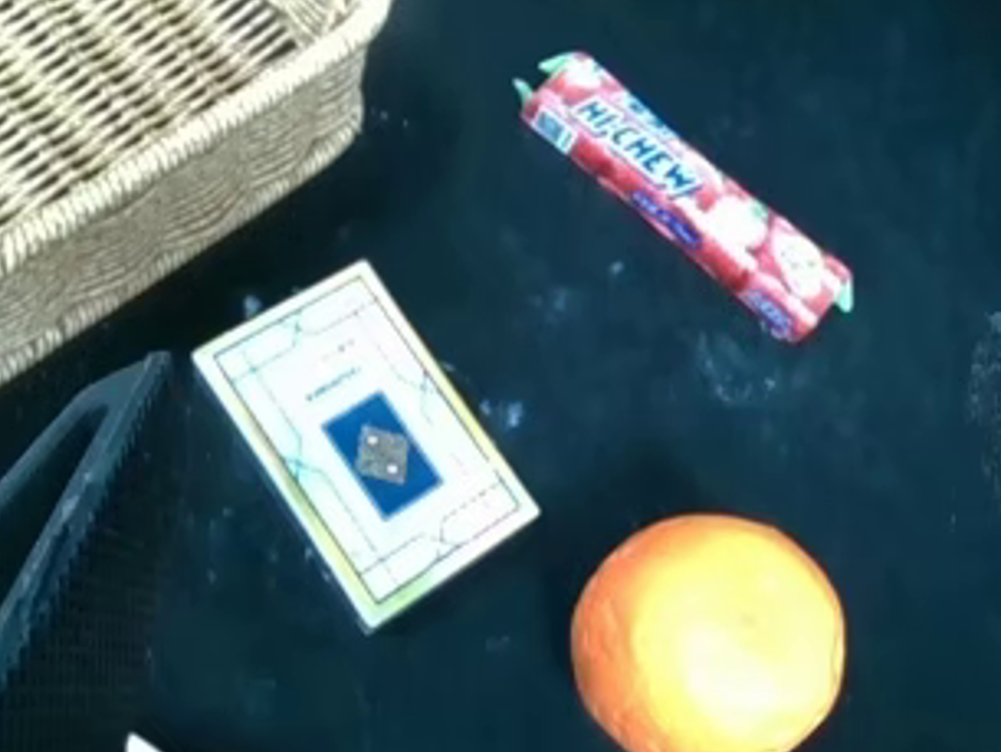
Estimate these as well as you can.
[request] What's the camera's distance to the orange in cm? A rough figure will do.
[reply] 26cm
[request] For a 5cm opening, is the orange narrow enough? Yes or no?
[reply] No
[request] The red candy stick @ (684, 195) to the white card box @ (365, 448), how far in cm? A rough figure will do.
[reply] 14cm
